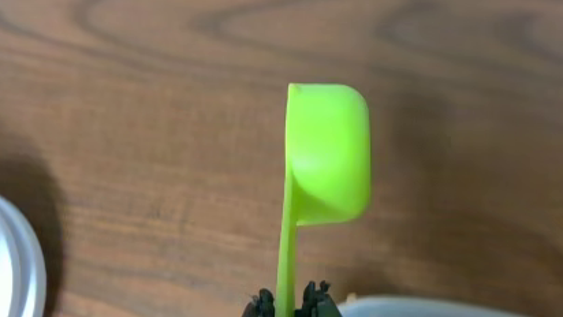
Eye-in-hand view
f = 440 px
need distance the spot at (335, 231) to the spot at (346, 133)
A. 17.7 centimetres
B. 10.0 centimetres
C. 5.7 centimetres
D. 3.2 centimetres
A
farther from camera: the spot at (335, 231) or the spot at (11, 3)?
A. the spot at (335, 231)
B. the spot at (11, 3)
B
What's the camera's distance to the spot at (396, 191)?
A. 6.2 centimetres
B. 13.5 centimetres
C. 29.1 centimetres
D. 63.1 centimetres
C
Who's farther from the camera here, the spot at (334, 271) or the spot at (346, 133)?
A. the spot at (334, 271)
B. the spot at (346, 133)
A
Please determine whether the spot at (364, 155) is closer to the camera than the spot at (140, 71).
A. Yes
B. No
A
Distance from the spot at (334, 271) to the spot at (364, 155)?
A. 55.4 centimetres
B. 31.0 centimetres
C. 17.4 centimetres
D. 98.9 centimetres
C
Give the 3D distance separating the spot at (140, 71) and the spot at (11, 3).
A. 7.7 centimetres
B. 4.4 centimetres
C. 2.5 centimetres
D. 13.3 centimetres
D
